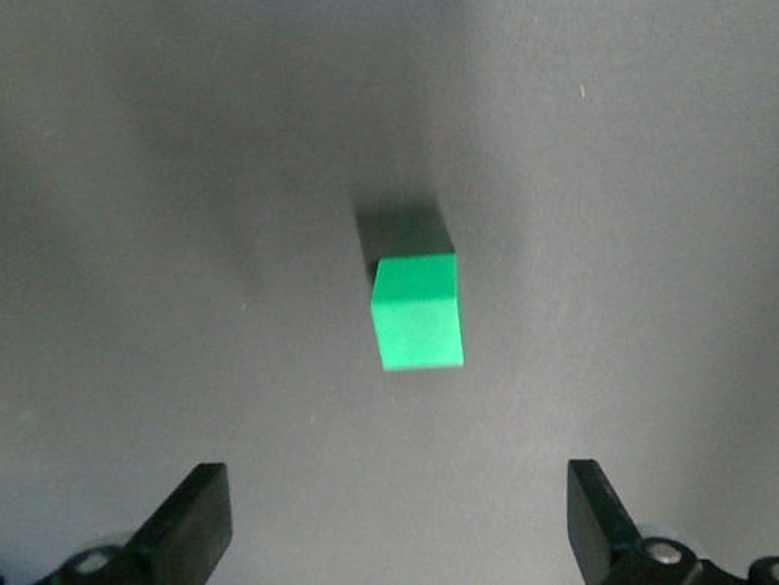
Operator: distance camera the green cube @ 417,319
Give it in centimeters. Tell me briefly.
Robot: From the lens, the green cube @ 417,319 is about 23.5 cm away.
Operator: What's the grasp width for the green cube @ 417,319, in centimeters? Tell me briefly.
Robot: Edge to edge, the green cube @ 417,319 spans 3.5 cm.
